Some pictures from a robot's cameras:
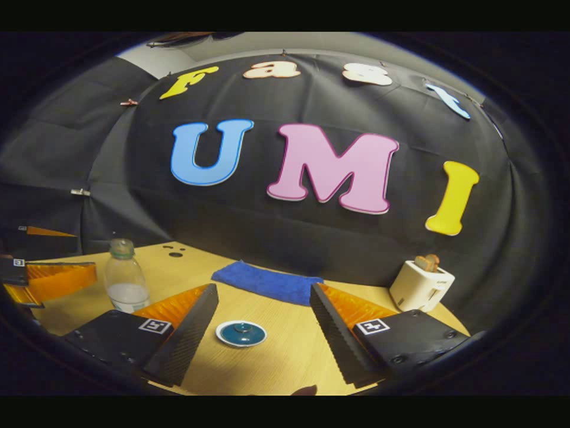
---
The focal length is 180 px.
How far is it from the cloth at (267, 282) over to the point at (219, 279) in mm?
147mm

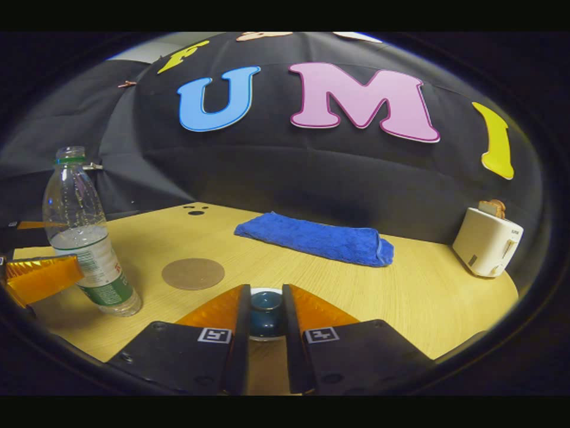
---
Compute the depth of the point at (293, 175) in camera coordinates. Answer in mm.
495mm

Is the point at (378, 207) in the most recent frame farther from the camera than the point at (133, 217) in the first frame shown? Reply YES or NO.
NO

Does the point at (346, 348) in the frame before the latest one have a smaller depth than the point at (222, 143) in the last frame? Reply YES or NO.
YES

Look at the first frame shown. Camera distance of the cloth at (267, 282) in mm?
512mm

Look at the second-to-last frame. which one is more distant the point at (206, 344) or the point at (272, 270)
the point at (272, 270)

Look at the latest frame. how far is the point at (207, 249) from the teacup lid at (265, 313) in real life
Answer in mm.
246mm

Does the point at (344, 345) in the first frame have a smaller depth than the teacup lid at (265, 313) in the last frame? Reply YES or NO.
YES

